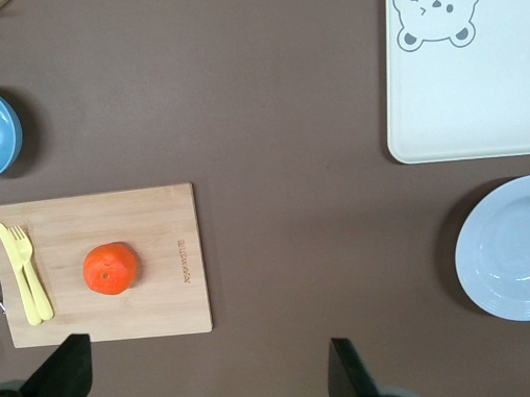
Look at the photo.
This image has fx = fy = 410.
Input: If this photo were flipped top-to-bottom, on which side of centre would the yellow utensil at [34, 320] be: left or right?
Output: Left
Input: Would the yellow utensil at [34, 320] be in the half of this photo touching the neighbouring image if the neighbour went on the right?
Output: No
